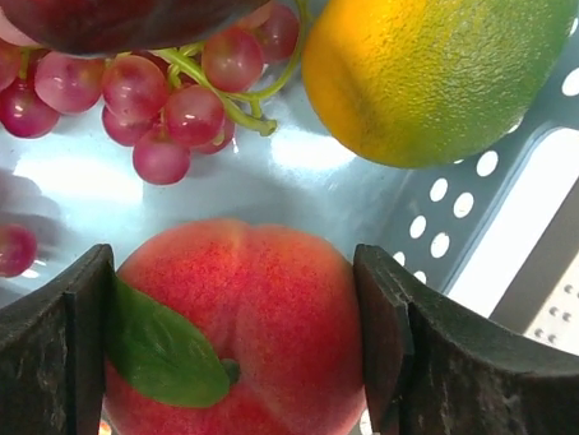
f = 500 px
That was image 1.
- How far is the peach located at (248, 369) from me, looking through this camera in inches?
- 4.5 inches
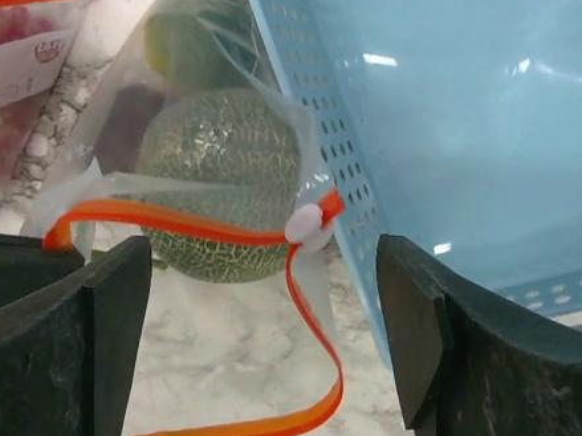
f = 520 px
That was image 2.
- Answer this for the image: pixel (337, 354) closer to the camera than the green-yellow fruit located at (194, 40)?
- no
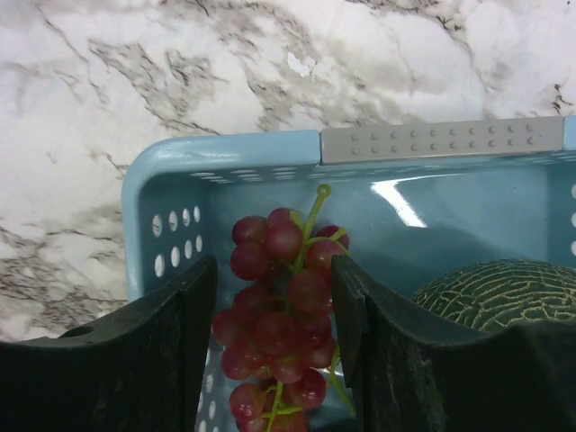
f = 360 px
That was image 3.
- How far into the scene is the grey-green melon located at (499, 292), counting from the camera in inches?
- 5.3 inches
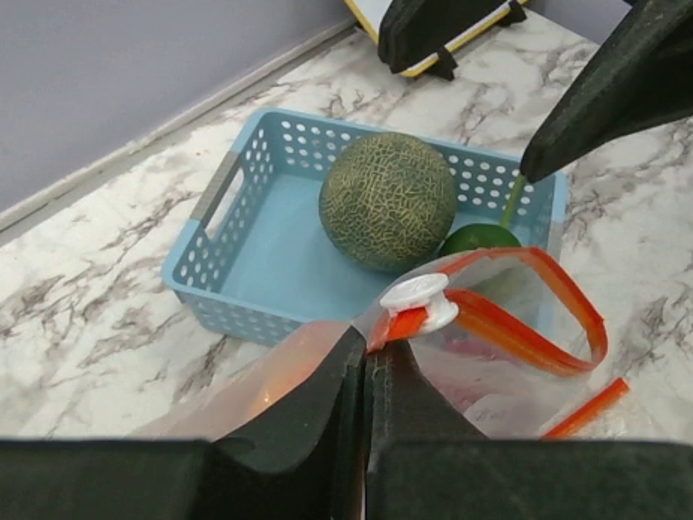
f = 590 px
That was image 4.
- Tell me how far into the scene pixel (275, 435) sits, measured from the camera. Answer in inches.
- 3.2 inches
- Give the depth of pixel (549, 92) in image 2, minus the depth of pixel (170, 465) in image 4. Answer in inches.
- 10.7 inches
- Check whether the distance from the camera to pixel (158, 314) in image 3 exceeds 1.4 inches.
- yes
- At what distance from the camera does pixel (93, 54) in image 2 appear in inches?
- 16.5 inches
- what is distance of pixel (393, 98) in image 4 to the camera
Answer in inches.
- 27.3 inches
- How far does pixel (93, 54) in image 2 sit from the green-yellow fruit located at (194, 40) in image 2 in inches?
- 7.5 inches
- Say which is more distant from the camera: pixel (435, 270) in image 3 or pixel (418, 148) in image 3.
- pixel (435, 270) in image 3
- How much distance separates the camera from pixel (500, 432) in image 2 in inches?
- 2.8 inches
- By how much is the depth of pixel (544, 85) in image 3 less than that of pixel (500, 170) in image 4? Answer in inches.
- 13.1 inches
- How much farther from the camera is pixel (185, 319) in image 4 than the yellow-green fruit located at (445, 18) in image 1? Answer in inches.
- 16.5 inches
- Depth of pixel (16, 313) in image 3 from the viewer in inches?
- 7.9 inches
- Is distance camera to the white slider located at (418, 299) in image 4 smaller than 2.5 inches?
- no
